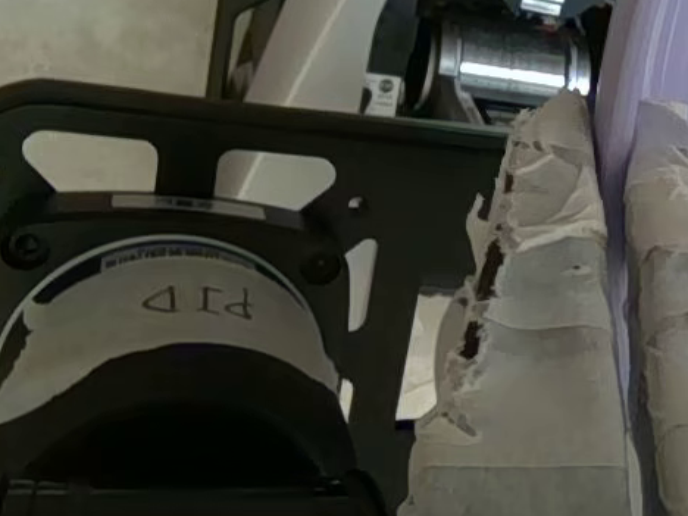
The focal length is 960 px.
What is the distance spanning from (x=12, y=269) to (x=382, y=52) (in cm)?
67.6

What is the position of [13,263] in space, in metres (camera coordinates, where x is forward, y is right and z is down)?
(0.263, -0.082, 0.001)

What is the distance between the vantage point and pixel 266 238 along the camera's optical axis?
268mm

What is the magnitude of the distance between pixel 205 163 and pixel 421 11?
0.66 m

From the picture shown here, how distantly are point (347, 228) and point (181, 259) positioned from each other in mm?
56

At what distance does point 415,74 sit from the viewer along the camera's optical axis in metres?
0.92

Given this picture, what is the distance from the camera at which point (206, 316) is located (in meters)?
0.22

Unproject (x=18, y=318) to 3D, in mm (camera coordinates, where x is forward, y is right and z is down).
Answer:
(263, -80, 15)

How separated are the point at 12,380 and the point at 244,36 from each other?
70.9cm

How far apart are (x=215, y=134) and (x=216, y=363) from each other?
85mm

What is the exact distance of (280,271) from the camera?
0.884 ft

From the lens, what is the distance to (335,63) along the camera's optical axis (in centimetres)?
87.7

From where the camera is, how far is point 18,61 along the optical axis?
1055 mm

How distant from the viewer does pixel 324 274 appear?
0.28 metres

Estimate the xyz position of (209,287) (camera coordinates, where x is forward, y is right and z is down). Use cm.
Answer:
(23.7, -3.0, 0.7)

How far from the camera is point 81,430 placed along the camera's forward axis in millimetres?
208

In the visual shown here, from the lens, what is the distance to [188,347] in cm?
21.0
